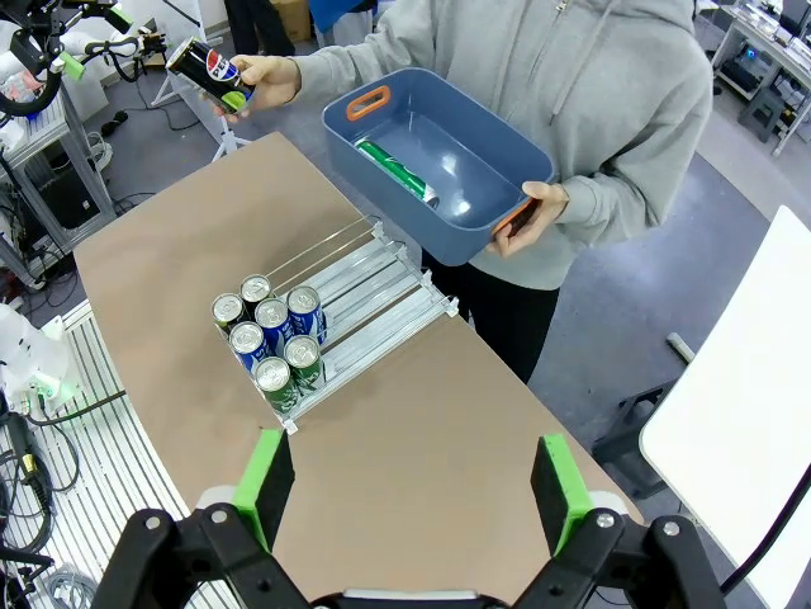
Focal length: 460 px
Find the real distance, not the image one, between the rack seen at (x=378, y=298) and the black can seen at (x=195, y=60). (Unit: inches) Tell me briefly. 20.7 inches
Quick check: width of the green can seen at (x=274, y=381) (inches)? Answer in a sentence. That'd be about 1.9 inches.
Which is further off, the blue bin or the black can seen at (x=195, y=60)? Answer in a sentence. I think the blue bin.
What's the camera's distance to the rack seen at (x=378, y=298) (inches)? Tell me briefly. Estimated at 33.5 inches.
